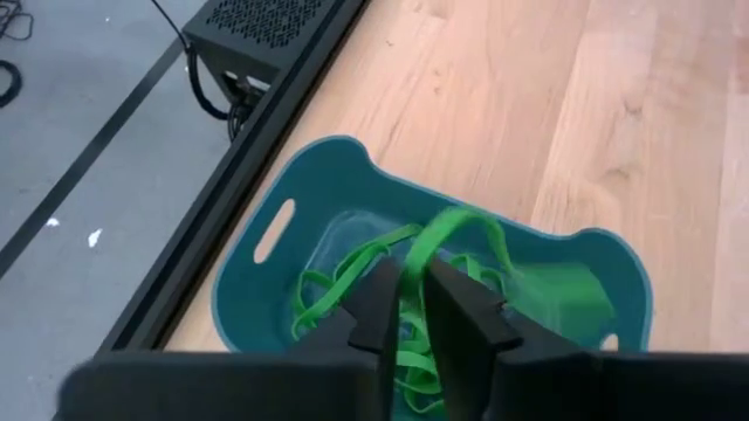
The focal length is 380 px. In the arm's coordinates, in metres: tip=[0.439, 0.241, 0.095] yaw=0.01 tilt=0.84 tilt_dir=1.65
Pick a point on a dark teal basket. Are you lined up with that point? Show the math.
Dark teal basket: pixel (352, 235)
Spot straight below the gripper: (413, 337)
Gap right in the picture ≈ -0.030 m
Gap up in the picture ≈ 0.053 m
Picture right, in the arm's axes = (cos(yaw), sin(yaw)) = (cos(0.01), sin(0.01)) = (1.000, 0.010)
Picture up, in the arm's axes = (-sin(yaw), cos(yaw)) = (-0.010, 1.000)
Move = gap right × picture right + gap up × picture up = -0.030 × (1.000, 0.010) + 0.053 × (-0.010, 1.000) = (-0.031, 0.053) m
New position = tip + move = (0.439, 0.241) + (-0.031, 0.053) = (0.408, 0.294) m
Length of the move = √((-0.031)² + 0.053²) = 0.061 m
Lined up (within 0.02 m)? 0.061 ≥ 0.02, so no
